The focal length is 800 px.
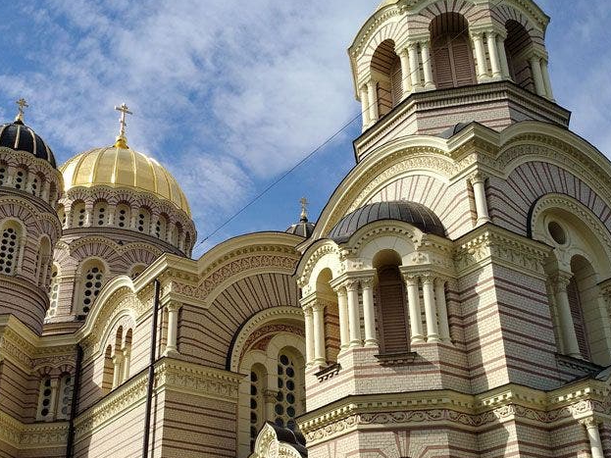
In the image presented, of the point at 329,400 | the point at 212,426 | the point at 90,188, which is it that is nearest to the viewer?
the point at 329,400

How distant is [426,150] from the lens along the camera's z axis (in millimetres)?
18628

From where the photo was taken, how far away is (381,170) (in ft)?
64.7

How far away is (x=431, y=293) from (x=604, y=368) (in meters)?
3.56

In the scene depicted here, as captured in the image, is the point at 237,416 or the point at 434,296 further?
the point at 237,416

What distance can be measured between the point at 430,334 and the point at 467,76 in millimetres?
8800

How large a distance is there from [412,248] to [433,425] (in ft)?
11.9

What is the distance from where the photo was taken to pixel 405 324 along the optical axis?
1676 centimetres

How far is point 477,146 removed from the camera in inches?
686

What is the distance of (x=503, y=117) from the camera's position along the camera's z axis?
2007 centimetres

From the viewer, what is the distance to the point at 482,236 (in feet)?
53.9

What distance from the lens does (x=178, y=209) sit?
34.7m

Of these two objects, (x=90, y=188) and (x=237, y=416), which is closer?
(x=237, y=416)

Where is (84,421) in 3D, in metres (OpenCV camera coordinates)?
(-6.40, 5.58, 22.58)

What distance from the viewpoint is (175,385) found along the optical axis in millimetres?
19234

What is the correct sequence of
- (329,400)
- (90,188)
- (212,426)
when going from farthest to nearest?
(90,188), (212,426), (329,400)

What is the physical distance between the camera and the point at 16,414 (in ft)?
75.7

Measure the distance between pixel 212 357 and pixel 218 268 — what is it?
2520 mm

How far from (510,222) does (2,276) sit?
53.6 feet

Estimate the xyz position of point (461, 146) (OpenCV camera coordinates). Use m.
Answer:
(3.30, -1.74, 17.63)

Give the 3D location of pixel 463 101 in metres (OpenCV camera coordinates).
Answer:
(3.85, -3.12, 20.44)

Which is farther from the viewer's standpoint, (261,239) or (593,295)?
(261,239)

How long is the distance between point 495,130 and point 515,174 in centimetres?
105
